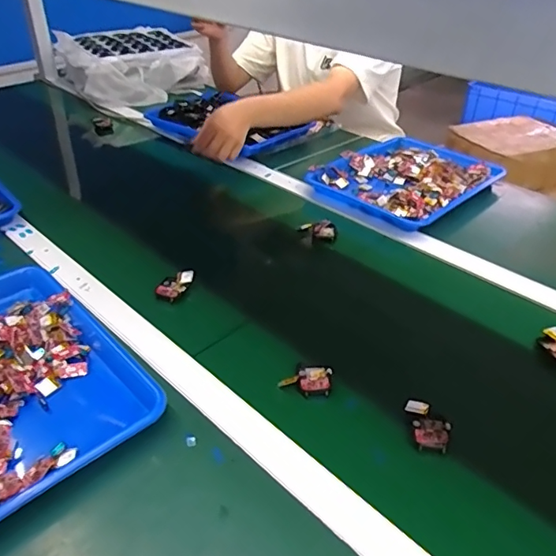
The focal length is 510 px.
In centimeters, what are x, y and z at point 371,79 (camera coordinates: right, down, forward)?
(19.8, -42.2, 110.0)

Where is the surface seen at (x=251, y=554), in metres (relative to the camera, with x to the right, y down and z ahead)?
(-0.022, 0.229, 0.420)

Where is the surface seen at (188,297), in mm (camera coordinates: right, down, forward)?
(-120, 26, 675)

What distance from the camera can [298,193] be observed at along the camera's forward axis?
935 mm

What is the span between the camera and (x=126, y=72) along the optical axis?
1.217 meters

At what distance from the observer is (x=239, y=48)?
122.0cm

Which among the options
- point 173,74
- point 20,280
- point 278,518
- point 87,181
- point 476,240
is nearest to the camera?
point 278,518

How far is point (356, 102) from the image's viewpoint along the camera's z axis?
109.8cm

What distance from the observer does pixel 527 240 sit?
0.831 metres

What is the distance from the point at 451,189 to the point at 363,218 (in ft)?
0.519

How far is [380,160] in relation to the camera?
96.9cm

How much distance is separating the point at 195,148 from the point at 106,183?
649mm

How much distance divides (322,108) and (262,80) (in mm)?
366

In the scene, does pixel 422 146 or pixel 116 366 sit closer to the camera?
pixel 116 366

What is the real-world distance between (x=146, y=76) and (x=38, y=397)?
0.953 metres

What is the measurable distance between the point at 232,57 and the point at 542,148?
1.505 meters

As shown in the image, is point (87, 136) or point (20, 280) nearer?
point (20, 280)

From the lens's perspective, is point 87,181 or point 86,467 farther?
point 87,181

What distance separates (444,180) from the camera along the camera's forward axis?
895 millimetres

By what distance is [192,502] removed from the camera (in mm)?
442

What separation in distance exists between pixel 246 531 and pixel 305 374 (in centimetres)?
17.8

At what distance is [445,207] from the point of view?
83.8 cm

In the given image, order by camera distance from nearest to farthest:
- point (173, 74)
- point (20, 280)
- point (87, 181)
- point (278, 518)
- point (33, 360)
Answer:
point (278, 518) < point (33, 360) < point (20, 280) < point (173, 74) < point (87, 181)
